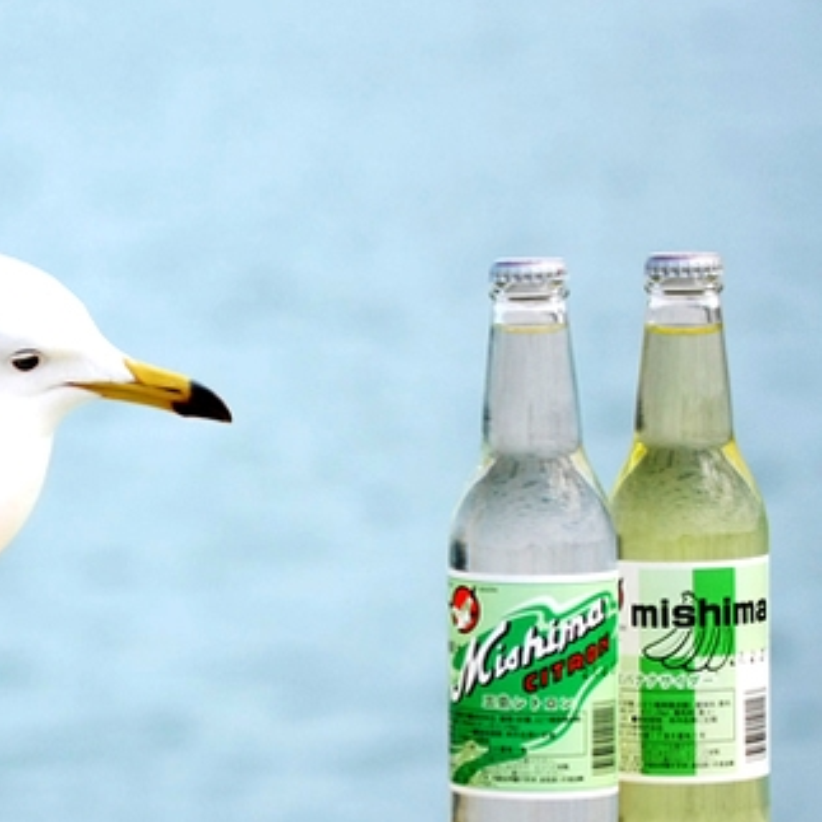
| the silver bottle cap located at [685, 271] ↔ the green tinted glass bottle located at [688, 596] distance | 0.12 meters |
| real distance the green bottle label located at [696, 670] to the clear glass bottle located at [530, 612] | 0.08 meters |
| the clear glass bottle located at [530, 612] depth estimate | 1.39 meters |
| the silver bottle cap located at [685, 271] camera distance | 1.43 meters |
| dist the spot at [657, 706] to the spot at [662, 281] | 0.16 meters |
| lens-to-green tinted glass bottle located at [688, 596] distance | 1.42 meters |
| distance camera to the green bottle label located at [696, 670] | 1.42 meters |
